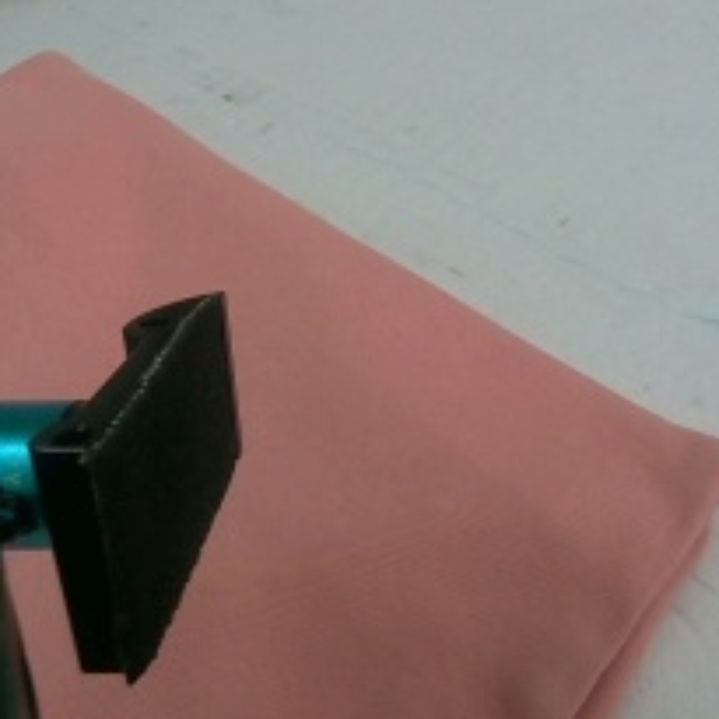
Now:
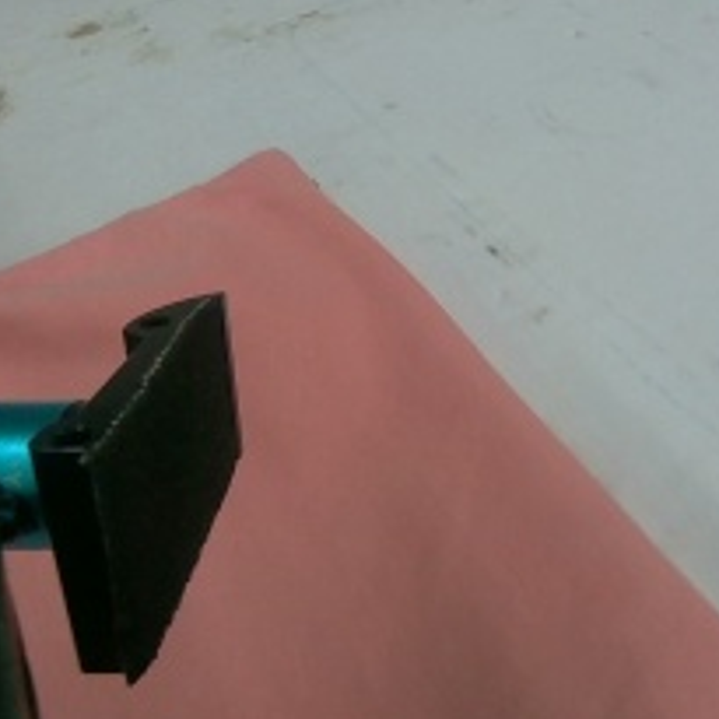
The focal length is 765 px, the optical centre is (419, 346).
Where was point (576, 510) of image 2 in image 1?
[291, 235]
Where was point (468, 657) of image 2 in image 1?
hidden
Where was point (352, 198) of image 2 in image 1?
[110, 88]
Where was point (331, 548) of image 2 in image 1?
[91, 301]
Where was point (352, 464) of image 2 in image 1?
[109, 248]
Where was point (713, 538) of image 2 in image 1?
[401, 231]
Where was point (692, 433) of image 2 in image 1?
[387, 173]
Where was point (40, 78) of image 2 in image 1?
out of view
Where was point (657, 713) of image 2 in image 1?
[352, 338]
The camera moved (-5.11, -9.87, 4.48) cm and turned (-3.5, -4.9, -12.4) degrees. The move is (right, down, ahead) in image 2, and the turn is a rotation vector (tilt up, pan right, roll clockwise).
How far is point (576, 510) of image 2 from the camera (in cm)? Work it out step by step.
Same point in image 1: (291, 235)
Lens distortion: small
Without the rotation = (291, 235) rotated by (3.5, 4.9, 12.4) degrees = (388, 170)
Shift in y = 170 − 510 = -340 px
Pixels from centre = 170 − 346 = -176 px
Depth = (focal length × move down − pixels from centre × move ahead) / shift = (765 × (-9.87) − (-176) × 4.48) / (-340) = (-7550.55 − (-788.48)) / (-340) = -6762.07 / (-340) = 19.9 cm
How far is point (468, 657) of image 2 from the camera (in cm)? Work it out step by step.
Same point in image 1: hidden, so can't triangulate
Estimated depth ≈ 17.5 cm
